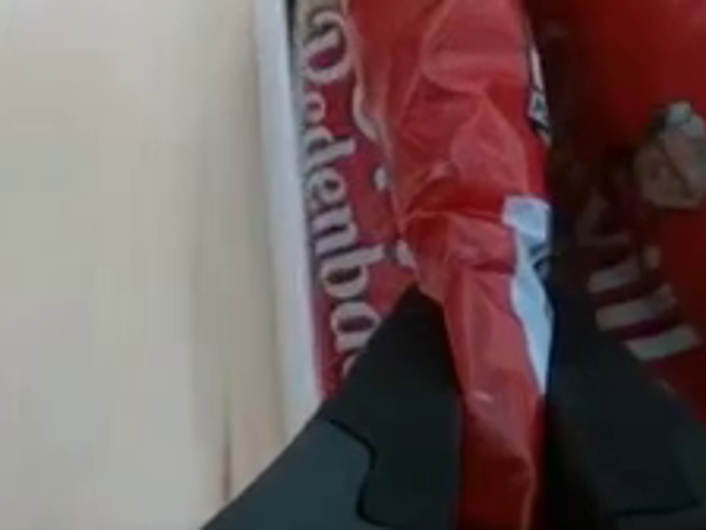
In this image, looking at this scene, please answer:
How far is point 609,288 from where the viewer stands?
0.106 metres

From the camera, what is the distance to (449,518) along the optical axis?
2.50 inches

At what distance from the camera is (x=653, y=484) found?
6.7 centimetres

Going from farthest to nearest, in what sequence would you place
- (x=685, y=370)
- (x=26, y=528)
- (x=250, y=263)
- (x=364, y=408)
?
1. (x=250, y=263)
2. (x=26, y=528)
3. (x=685, y=370)
4. (x=364, y=408)

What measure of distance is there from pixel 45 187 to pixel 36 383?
3.6cm

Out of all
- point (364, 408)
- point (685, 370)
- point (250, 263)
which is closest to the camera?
point (364, 408)

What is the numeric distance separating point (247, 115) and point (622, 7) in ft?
0.343

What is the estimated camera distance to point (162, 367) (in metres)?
0.176

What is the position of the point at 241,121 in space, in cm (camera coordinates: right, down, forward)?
(-2.2, -2.8, 19.6)

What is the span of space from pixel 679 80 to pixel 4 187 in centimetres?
12.6

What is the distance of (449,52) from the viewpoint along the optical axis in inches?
3.64

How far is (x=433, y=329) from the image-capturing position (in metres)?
0.093

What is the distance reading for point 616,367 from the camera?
0.083 metres

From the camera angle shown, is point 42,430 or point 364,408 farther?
point 42,430

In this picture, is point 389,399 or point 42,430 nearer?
point 389,399

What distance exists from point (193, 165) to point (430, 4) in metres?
0.104

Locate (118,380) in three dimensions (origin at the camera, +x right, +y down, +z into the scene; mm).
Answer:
(-39, 19, 174)

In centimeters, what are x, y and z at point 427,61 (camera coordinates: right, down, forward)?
(0.7, -1.9, 9.3)

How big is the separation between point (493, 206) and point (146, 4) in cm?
13.4

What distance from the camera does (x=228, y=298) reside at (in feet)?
0.600

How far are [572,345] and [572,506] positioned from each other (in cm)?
2.0

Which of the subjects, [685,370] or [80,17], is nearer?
[685,370]

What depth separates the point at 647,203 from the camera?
102 mm
